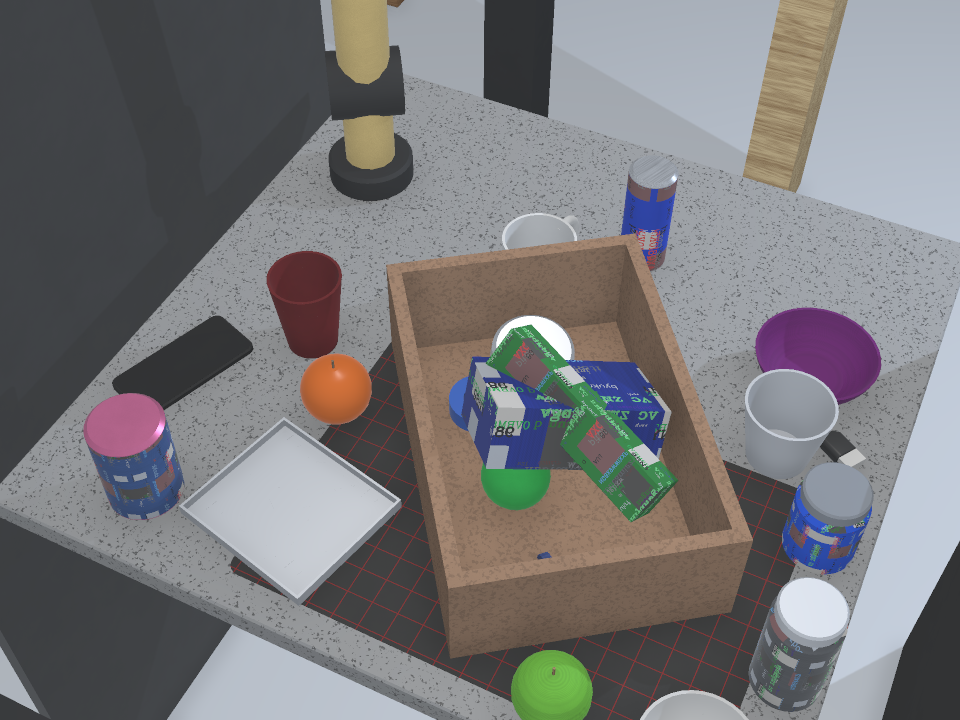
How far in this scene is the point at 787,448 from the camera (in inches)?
46.97

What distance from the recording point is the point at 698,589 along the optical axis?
1.11 metres

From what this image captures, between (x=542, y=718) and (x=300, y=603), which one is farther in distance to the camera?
(x=300, y=603)

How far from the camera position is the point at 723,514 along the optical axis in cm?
108.6

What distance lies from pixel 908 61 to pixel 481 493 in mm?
2363

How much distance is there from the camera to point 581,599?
1082 millimetres

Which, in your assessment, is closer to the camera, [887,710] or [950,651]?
[950,651]

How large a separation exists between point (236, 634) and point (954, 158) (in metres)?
1.94

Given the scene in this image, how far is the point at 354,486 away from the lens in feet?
4.05

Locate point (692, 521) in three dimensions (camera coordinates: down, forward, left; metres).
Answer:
(0.152, 1.186, -0.200)

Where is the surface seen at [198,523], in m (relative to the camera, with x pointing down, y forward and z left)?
(0.156, 1.201, 0.268)

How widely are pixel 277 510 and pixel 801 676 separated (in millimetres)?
508

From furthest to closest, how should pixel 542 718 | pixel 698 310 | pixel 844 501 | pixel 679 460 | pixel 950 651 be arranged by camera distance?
pixel 950 651 > pixel 698 310 > pixel 679 460 > pixel 844 501 > pixel 542 718

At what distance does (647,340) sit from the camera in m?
1.26

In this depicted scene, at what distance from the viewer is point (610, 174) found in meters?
1.55

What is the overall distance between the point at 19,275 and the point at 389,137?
17.57 inches

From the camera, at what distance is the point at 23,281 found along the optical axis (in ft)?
4.28
